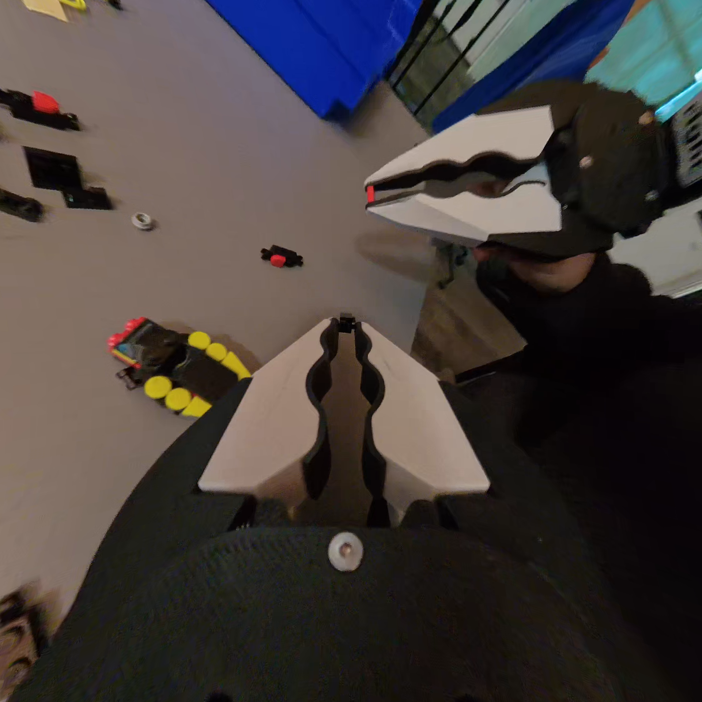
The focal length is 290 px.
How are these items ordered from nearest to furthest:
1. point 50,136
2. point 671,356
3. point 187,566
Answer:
point 187,566 < point 50,136 < point 671,356

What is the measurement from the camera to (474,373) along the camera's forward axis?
354 mm

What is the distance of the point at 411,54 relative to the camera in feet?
8.953

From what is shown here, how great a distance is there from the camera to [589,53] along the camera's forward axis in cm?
95.4

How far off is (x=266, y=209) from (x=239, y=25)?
18.3cm

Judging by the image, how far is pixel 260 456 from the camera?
0.070 m

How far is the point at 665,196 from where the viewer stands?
159 millimetres

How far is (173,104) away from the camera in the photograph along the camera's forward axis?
182 millimetres

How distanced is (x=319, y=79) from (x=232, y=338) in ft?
0.828

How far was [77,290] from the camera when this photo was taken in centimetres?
12.0

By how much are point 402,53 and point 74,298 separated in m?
2.014

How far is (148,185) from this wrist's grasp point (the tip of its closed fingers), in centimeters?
12.8

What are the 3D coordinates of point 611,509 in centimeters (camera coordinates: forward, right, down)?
(14.8, 13.1, 8.0)

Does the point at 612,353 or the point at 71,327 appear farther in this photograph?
the point at 612,353

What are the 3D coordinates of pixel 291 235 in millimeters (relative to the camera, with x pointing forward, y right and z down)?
(203, -41, -79)

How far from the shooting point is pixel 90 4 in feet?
0.563

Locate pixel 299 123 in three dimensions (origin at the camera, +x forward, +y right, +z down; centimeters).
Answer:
(25.7, -4.4, -19.9)

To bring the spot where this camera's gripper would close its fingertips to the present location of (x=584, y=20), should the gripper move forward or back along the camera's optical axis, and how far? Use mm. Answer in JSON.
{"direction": "forward", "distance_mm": 804}

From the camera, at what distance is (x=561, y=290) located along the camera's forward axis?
0.221 metres

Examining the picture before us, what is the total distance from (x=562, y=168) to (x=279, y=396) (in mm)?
191

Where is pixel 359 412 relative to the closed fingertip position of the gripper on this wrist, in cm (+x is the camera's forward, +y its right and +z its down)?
(3.1, 0.5, 5.3)

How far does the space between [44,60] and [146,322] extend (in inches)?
6.05

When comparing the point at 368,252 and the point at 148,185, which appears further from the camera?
the point at 368,252

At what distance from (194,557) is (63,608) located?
8.5cm

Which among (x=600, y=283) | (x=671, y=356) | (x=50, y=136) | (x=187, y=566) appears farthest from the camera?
(x=600, y=283)

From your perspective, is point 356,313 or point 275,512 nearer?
point 275,512

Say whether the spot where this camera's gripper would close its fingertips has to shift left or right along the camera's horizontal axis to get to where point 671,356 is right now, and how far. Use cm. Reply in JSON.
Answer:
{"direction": "right", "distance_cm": 20.2}
